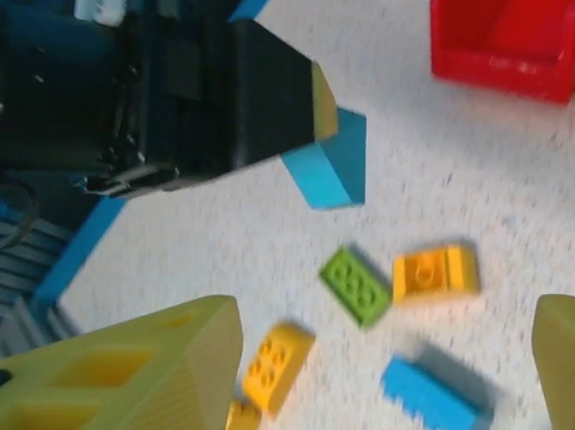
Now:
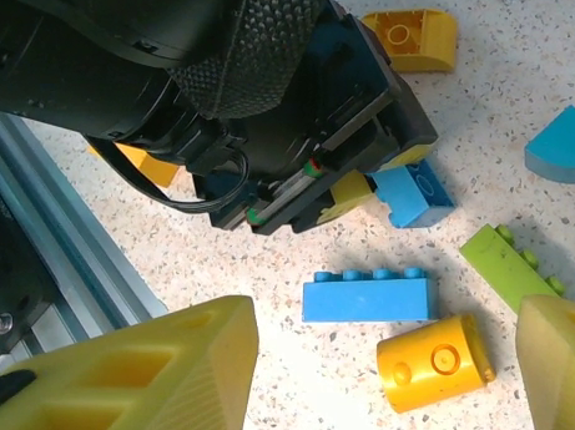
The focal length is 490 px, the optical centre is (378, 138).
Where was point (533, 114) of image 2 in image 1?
hidden
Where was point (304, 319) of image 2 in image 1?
out of view
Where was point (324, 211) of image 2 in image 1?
out of view
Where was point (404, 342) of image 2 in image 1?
out of view
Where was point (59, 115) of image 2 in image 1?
moved
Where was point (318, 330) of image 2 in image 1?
out of view
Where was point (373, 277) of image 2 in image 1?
out of view
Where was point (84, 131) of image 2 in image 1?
moved
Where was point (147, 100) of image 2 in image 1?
moved
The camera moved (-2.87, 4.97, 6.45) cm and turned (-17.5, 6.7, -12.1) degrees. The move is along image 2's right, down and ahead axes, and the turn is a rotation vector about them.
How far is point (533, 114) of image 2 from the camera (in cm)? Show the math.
Same point in image 1: hidden, so can't triangulate
Estimated depth ~ 27.2 cm
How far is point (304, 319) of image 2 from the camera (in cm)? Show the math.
Same point in image 1: out of view, so can't triangulate
Estimated depth ~ 24.0 cm
